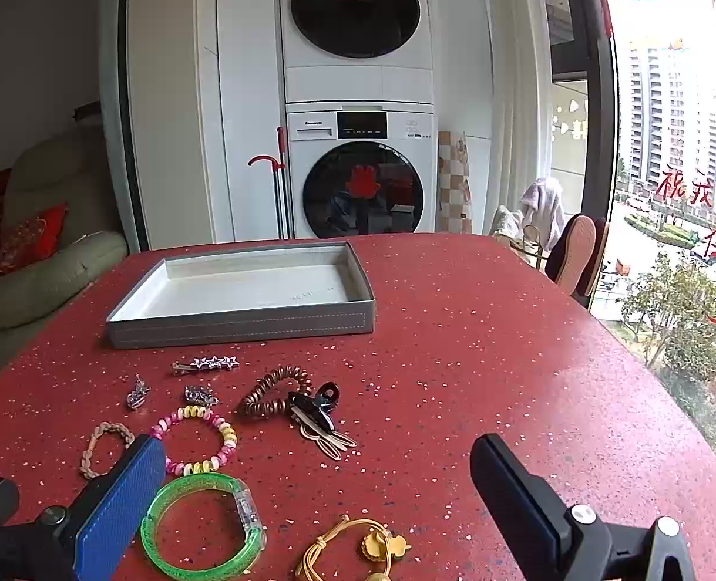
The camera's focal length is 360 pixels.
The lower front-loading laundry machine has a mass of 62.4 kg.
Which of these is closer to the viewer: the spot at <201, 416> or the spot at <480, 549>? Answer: the spot at <480, 549>
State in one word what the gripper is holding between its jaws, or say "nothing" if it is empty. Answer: Nothing
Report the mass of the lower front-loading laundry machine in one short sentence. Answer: The lower front-loading laundry machine has a mass of 62.4 kg.
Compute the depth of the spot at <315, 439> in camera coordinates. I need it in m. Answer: 0.237 m
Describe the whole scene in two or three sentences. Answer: A red speckled surface holds a shallow open box with a white interior, along with an assortment of bracelets, hair ties and hair clips. Behind it are white cabinets and two stacked front-loading laundry machines, with a green sofa on the left. On the right, a large window with red writing on it looks out on tall buildings and trees.
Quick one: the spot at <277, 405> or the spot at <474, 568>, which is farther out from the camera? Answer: the spot at <277, 405>
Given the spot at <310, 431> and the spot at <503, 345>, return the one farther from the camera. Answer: the spot at <503, 345>
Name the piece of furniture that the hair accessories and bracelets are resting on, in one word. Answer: Table
